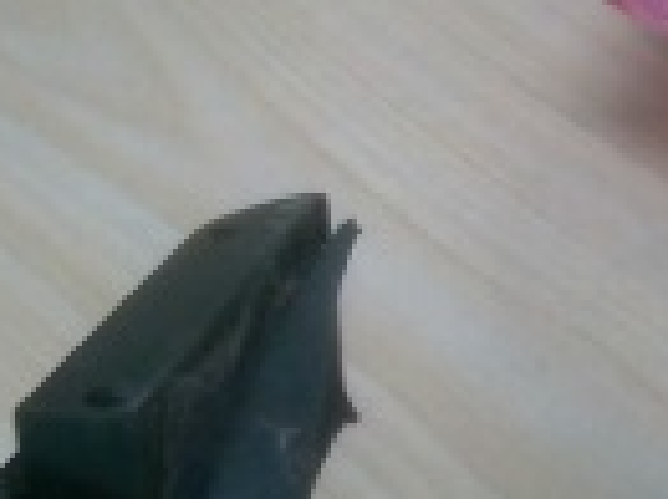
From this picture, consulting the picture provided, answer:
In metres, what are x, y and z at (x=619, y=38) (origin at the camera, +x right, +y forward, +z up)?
(0.044, 0.167, 0.033)

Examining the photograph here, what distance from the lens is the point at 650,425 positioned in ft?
0.45

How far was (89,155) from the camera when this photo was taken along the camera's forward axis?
0.584ft

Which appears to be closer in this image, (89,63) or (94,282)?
(94,282)

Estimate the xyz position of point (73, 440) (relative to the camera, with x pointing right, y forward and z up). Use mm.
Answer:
(-14, 68, -11)

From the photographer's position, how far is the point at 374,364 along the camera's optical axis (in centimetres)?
15.1

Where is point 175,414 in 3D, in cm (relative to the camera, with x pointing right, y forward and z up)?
(-0.9, 7.0, -1.0)

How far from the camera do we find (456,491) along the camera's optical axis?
14.0 centimetres

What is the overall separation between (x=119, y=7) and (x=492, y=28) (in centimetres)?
6.1

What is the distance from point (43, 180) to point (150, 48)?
0.03m

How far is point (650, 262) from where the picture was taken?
0.15m

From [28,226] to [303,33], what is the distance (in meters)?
0.05

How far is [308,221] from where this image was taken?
0.09 metres

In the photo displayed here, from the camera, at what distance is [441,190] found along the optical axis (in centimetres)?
16.1

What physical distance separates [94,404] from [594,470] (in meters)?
0.08

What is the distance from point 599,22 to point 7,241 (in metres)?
0.09

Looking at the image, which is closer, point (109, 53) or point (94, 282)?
point (94, 282)

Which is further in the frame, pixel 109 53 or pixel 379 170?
pixel 109 53

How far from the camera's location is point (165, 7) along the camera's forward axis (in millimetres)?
189

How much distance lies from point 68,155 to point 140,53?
0.066 ft

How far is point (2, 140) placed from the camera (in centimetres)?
18.3
